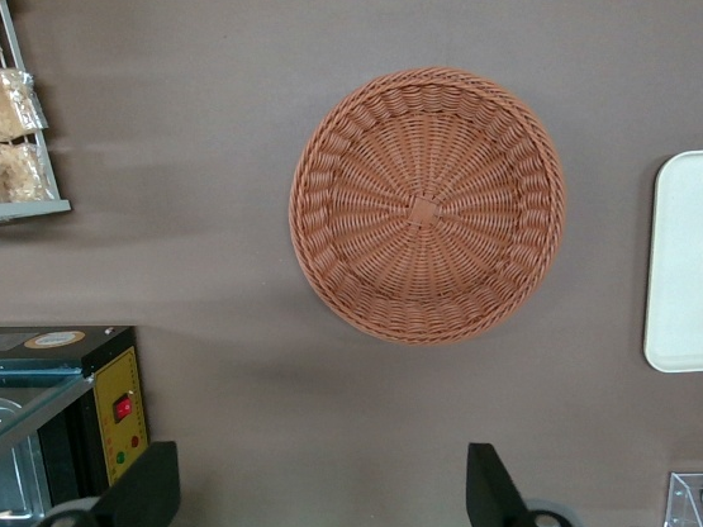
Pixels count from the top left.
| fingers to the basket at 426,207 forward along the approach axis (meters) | 0.419 |
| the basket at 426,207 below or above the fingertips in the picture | above |
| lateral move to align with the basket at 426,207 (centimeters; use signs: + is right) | +8.7 |
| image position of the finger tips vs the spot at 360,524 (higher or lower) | higher |
